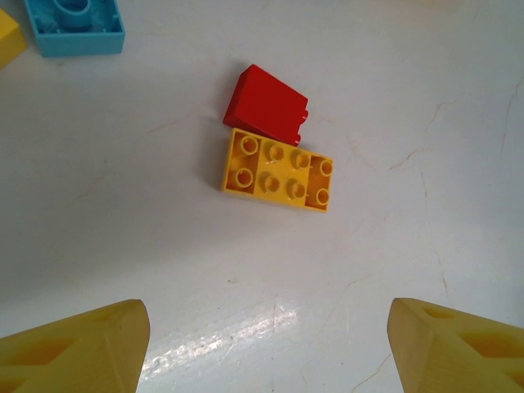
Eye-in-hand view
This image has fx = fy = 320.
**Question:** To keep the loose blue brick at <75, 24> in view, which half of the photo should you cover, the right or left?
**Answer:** Right

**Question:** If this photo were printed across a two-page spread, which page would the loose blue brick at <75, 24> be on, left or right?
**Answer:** Left

